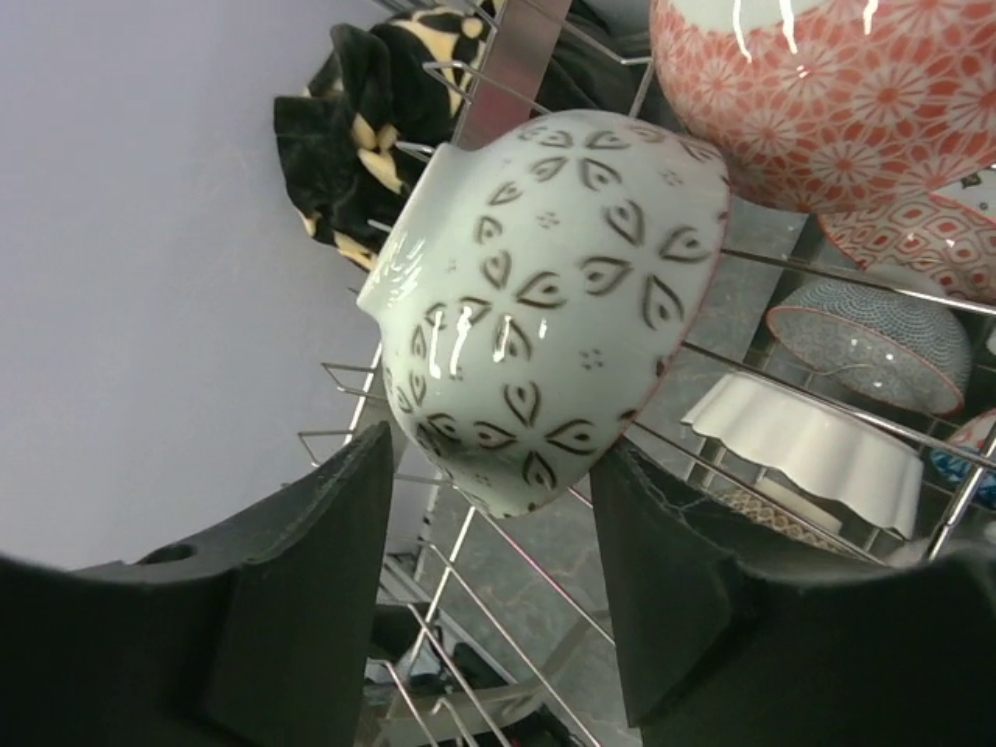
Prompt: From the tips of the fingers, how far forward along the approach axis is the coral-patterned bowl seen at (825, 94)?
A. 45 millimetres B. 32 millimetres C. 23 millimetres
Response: A

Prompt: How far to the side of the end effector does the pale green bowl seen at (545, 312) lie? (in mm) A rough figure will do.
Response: Right: 11 millimetres

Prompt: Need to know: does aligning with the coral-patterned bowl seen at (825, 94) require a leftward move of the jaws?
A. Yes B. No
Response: B

